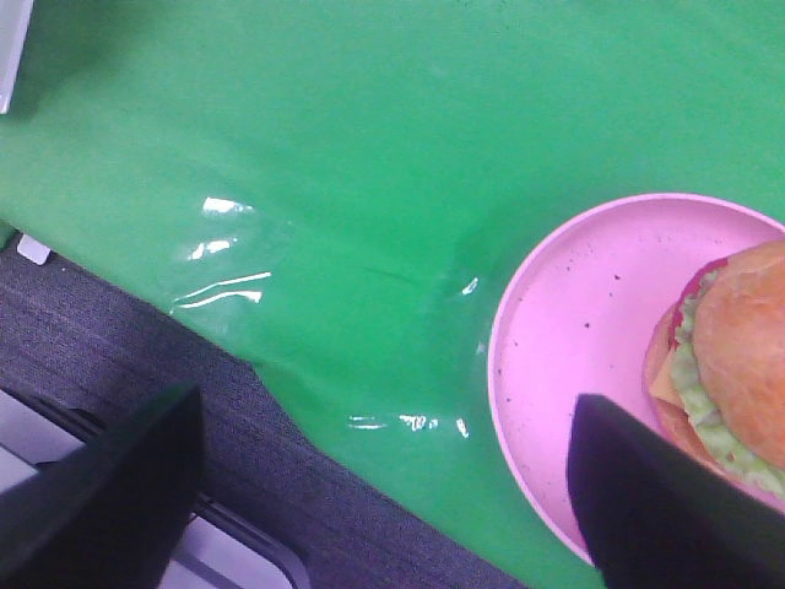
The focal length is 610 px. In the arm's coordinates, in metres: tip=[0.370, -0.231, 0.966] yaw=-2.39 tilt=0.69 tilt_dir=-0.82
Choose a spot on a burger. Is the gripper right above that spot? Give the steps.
Burger: pixel (736, 368)
Spot straight below the gripper: (382, 462)
Error right in the image ~ 0.149 m
Error up in the image ~ 0.037 m
Image right, in the arm's axes = (cos(yaw), sin(yaw)) = (cos(-2.39), sin(-2.39)) = (-0.731, -0.683)
Image up, in the arm's axes = (-sin(yaw), cos(yaw)) = (0.683, -0.731)
Move = error right * image right + error up * image up = 0.149 * (-0.731, -0.683) + 0.037 * (0.683, -0.731) = (-0.084, -0.129) m
Goal = tip + move = (0.370, -0.231) + (-0.084, -0.129) = (0.286, -0.360) m
Distance to move = sqrt((-0.084)**2 + (-0.129)**2) = 0.154 m
Lined up (within 0.02 m)? 0.154 >= 0.02, so no
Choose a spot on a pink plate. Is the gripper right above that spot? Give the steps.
Pink plate: pixel (577, 319)
Spot straight below the gripper: (382, 462)
Error right in the image ~ 0.111 m
Error up in the image ~ 0.079 m
Image right, in the arm's axes = (cos(yaw), sin(yaw)) = (cos(-2.39), sin(-2.39)) = (-0.731, -0.683)
Image up, in the arm's axes = (-sin(yaw), cos(yaw)) = (0.683, -0.731)
Move = error right * image right + error up * image up = 0.111 * (-0.731, -0.683) + 0.079 * (0.683, -0.731) = (-0.027, -0.134) m
Goal = tip + move = (0.370, -0.231) + (-0.027, -0.134) = (0.343, -0.365) m
Distance to move = sqrt((-0.027)**2 + (-0.134)**2) = 0.137 m
Lined up (within 0.02 m)? 0.137 >= 0.02, so no
